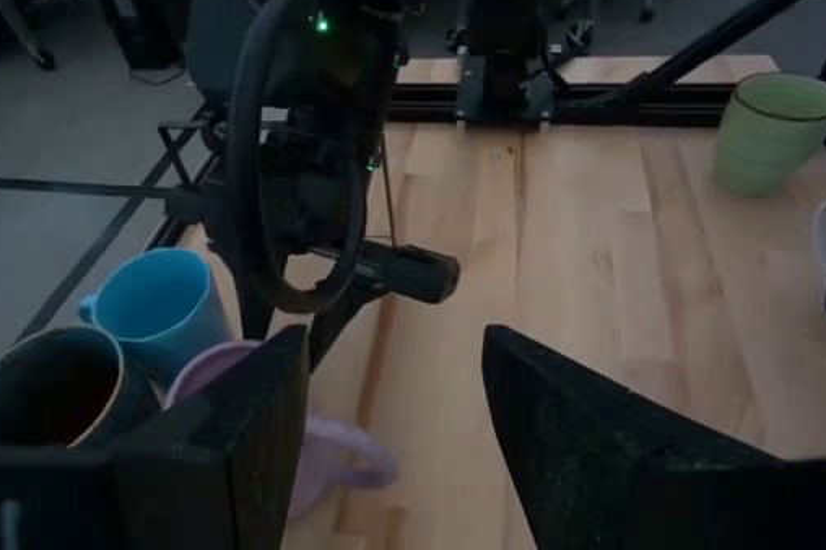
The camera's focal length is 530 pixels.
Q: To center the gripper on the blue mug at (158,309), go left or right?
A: left
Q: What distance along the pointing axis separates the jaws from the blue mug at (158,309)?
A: 28.5 centimetres
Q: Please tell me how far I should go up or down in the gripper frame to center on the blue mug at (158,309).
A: down 12.4 centimetres
